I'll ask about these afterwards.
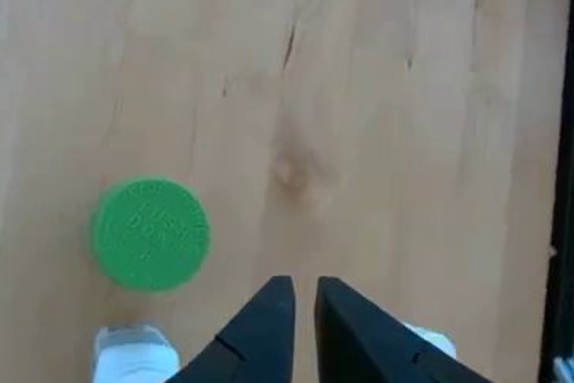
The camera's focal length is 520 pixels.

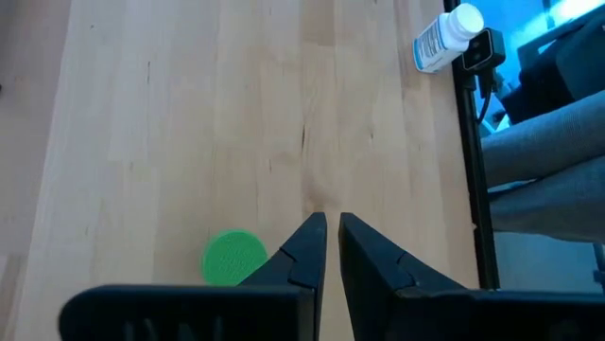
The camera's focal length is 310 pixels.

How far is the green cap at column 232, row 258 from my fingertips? 125 millimetres
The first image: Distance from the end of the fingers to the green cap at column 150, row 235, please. 103 millimetres
